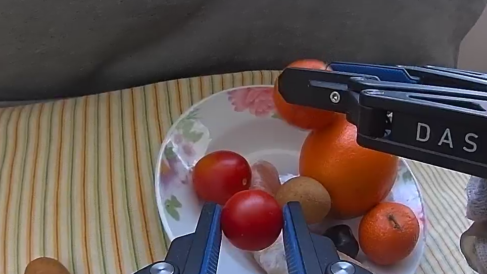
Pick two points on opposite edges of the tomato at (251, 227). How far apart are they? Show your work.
True size ≈ 2.5 cm
Edges: (251, 188), (251, 251)
Size in the image = 251 − 188 = 63 px
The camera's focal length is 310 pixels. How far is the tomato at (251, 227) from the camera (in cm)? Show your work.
Distance = focal length × true size / size in the image = 310 × 2.5 / 63 = 12.3 cm
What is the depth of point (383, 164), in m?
0.172
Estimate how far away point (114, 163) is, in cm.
19.5
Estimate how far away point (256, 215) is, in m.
0.113
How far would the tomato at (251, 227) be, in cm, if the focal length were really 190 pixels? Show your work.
Distance = focal length × true size / size in the image = 190 × 2.5 / 63 = 7.5 cm
